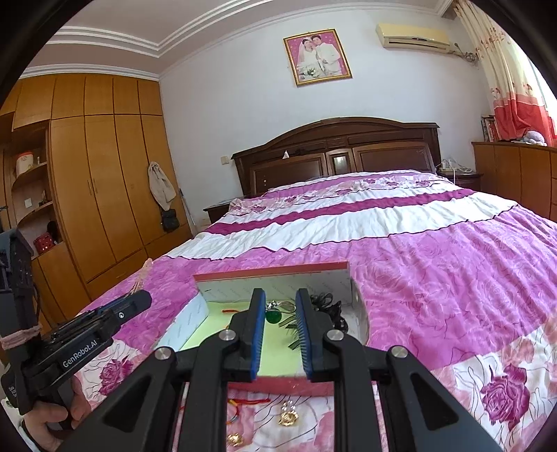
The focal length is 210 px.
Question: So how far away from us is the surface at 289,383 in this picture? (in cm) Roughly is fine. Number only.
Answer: 17

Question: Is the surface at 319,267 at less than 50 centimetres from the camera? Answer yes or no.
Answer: Yes.

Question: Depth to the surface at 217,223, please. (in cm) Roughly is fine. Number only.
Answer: 115

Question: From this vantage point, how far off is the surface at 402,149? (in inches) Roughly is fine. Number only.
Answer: 60

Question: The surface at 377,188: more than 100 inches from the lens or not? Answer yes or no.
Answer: No.

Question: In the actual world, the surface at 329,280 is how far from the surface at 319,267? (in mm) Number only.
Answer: 26

